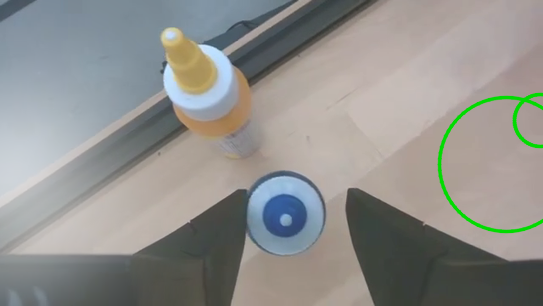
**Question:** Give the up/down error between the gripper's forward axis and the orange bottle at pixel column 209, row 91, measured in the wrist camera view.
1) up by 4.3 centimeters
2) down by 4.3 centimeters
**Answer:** 1

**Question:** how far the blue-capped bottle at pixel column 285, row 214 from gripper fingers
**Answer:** 2.0 centimeters

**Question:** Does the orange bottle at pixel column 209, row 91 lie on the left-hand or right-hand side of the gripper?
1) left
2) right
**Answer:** 1

